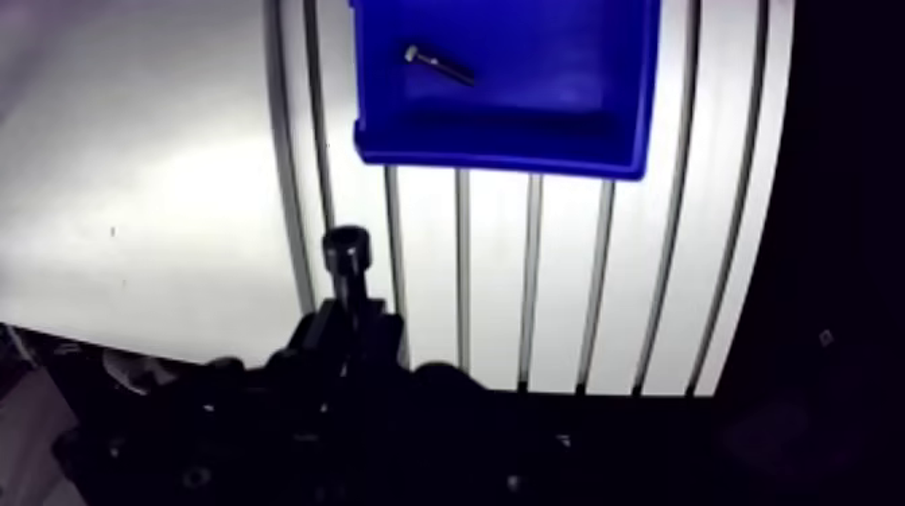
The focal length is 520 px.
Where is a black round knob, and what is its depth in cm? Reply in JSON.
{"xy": [346, 241], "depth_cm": 15.9}
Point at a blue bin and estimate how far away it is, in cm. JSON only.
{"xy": [558, 55], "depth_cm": 29.9}
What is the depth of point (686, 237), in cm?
34.2
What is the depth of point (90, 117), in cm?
35.0
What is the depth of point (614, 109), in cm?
30.1
